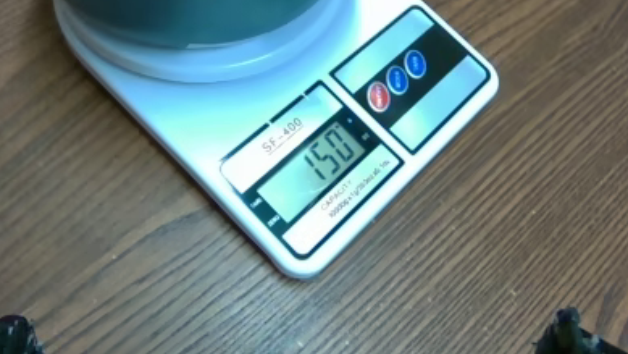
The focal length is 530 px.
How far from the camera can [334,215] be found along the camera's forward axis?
226mm

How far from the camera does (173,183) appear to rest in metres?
0.241

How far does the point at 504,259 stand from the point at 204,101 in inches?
6.10

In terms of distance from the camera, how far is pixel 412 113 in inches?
9.91

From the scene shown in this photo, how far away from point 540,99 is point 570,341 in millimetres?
222

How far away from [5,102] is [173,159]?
0.089 metres

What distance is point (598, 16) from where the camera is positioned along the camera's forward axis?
31.6cm

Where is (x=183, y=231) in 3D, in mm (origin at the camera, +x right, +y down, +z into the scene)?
(-58, 24, 232)

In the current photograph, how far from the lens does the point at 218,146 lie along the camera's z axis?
0.228 metres

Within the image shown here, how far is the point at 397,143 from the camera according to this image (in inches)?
9.63

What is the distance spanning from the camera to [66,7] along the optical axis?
234 millimetres

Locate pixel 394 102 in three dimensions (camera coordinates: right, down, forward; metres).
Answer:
(0.038, -0.036, 0.252)

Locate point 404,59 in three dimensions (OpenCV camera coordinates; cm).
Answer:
(4.5, -5.9, 26.1)

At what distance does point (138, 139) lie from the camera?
0.815ft

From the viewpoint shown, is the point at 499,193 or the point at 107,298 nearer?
the point at 107,298

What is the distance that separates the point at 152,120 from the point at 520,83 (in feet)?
0.641

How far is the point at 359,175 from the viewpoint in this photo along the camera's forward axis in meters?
0.235

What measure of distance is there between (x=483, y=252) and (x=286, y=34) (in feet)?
0.440

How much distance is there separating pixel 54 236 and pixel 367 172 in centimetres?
14.0

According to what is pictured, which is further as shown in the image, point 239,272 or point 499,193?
point 499,193

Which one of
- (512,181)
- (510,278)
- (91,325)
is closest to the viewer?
(91,325)

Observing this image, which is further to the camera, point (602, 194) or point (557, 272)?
point (602, 194)

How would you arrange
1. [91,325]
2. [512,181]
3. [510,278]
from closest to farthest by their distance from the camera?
[91,325] < [510,278] < [512,181]
